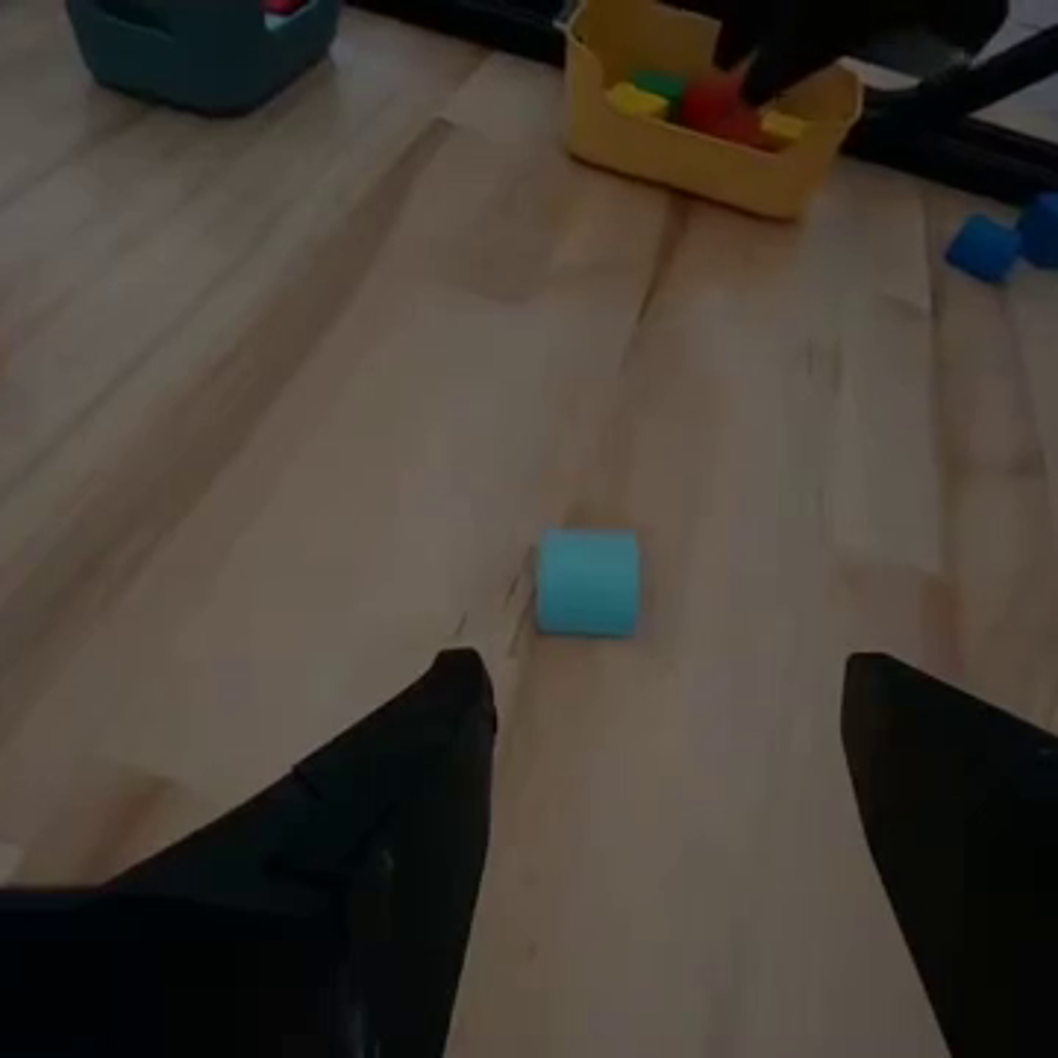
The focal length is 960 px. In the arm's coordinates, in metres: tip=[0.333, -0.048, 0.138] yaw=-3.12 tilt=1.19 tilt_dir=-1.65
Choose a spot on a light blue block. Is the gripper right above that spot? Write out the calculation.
Light blue block: at (589, 583)
Spot straight below the gripper: below the picture
Gap right in the picture ≈ 0.015 m
Gap up in the picture ≈ 0.131 m
Picture right, in the arm's axes = (cos(yaw), sin(yaw)) = (cos(-3.12), sin(-3.12)) = (-1.000, -0.022)
Picture up, in the arm's axes = (-sin(yaw), cos(yaw)) = (0.022, -1.000)
Move = gap right × picture right + gap up × picture up = 0.015 × (-1.000, -0.022) + 0.131 × (0.022, -1.000) = (-0.012, -0.131) m
New position = tip + move = (0.333, -0.048) + (-0.012, -0.131) = (0.321, -0.179) m
Distance to move = √((-0.012)² + (-0.131)²) = 0.132 m
Lined up (within 0.02 m)? 0.132 ≥ 0.02, so no
